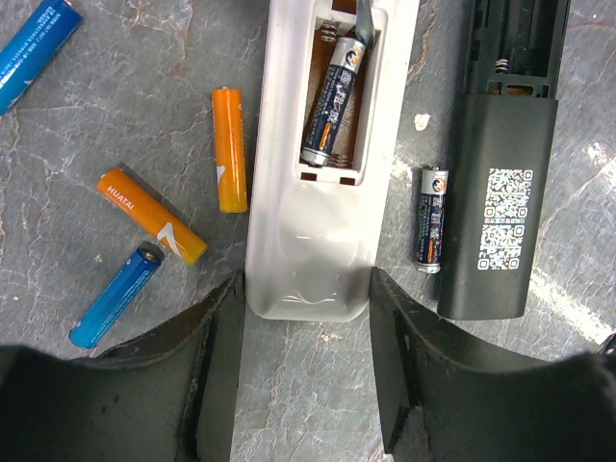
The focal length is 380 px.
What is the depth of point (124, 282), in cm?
13.8
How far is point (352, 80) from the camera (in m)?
0.126
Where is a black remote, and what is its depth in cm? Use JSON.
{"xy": [505, 164], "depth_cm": 14.3}
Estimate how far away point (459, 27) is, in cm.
14.4
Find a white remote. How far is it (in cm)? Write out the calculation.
Location: (308, 250)
Opposite edges: (256, 151), (389, 164)
Size in the image = sqrt((389 - 256)**2 + (164 - 151)**2) = 134 px
Real size ~ 4.7 cm
Distance = focal length * real size / size in the image = 380 * 4.7 / 134 = 13.3 cm
